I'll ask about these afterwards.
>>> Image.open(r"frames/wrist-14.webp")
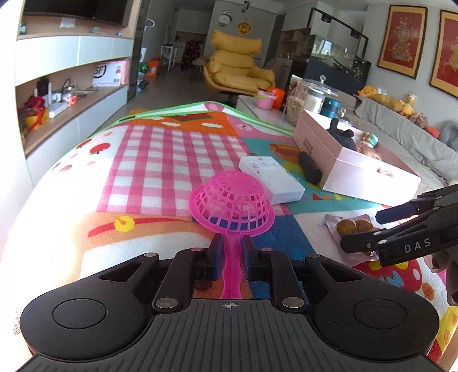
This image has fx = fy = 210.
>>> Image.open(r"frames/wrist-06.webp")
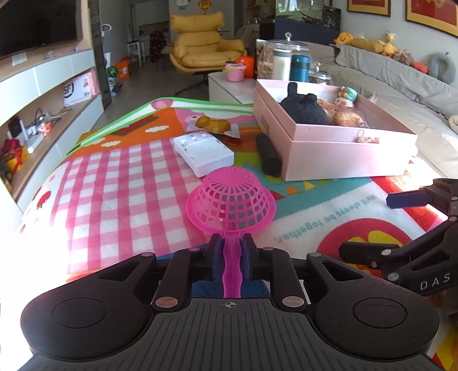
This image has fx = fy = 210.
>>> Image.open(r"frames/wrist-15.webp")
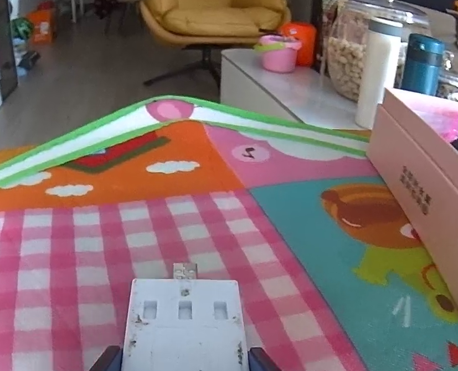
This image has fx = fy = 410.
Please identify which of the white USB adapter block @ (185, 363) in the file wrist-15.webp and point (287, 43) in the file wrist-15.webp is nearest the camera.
the white USB adapter block @ (185, 363) in the file wrist-15.webp

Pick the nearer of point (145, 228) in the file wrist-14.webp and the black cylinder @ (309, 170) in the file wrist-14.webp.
point (145, 228) in the file wrist-14.webp

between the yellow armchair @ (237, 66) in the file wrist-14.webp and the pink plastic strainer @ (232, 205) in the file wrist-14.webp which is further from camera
the yellow armchair

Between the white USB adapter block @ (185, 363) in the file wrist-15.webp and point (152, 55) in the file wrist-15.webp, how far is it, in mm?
3030 mm

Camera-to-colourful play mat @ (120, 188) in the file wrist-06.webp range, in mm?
217 mm

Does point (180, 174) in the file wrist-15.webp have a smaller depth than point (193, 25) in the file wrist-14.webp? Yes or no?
yes

